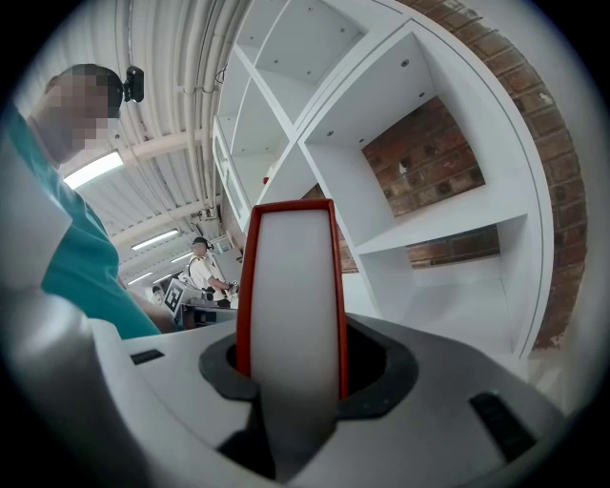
Query: please estimate depth for the book at (291, 287)
Roughly is fine. Use a full sentence.
Result: The book at (291, 287) is at a depth of 85 millimetres.
Query: Between pixel (309, 127) and pixel (181, 190), how much farther out is the latter? Roughly is fine. Use a full sentence.
Result: The depth gap between pixel (309, 127) and the farther pixel (181, 190) is 2003 millimetres.
Query: Estimate depth: pixel (340, 314). Roughly is fine. Use a full sentence.
Result: From where the picture was taken, pixel (340, 314) is about 75 millimetres away.
Query: how far away is pixel (299, 238) from the camera in this shot
Roughly is fine. Use a full sentence.
Result: From the viewpoint of this photo, pixel (299, 238) is 93 millimetres away.
Query: How far back from the lens is pixel (254, 349)? Roughly is fine. Use a full sentence.
Result: From the viewpoint of this photo, pixel (254, 349) is 72 millimetres away.
Query: What distance separates pixel (274, 355) from the camera? Roughly is fine. Use a full sentence.
Result: From the viewpoint of this photo, pixel (274, 355) is 71 millimetres away.
